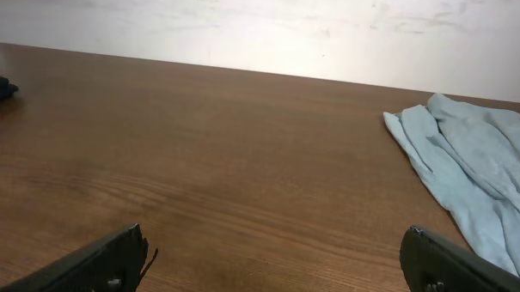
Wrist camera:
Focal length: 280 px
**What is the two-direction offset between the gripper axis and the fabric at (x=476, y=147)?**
Right: 27.9 centimeters; down: 10.0 centimeters.

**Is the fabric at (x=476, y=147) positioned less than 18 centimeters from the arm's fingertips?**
No.

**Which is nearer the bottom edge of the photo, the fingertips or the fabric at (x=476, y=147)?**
The fingertips.

